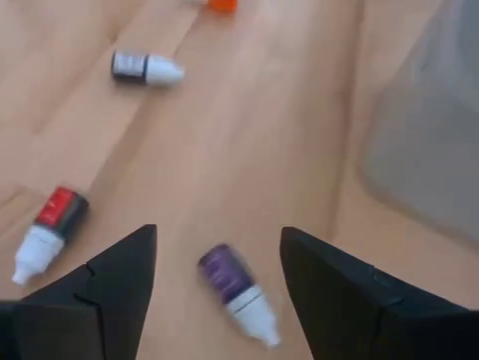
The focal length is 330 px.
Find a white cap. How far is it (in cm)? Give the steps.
Pixel: (165, 74)
Opposite edges: (146, 70), (183, 70)
Size in pixels = 183 - 146 = 37 px
Actual size ~ 2.5 cm
Distance = focal length * actual size / size in pixels = 330 * 2.5 / 37 = 22.3 cm
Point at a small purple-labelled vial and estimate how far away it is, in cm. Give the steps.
Pixel: (225, 271)
Opposite edges: (228, 308), (259, 286)
Size in pixels = sqrt((259 - 228)**2 + (308 - 286)**2) = 38 px
Actual size ~ 1.7 cm
Distance = focal length * actual size / size in pixels = 330 * 1.7 / 38 = 14.8 cm
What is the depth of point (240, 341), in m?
0.15
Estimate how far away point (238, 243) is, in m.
0.17
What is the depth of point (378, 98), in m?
0.25
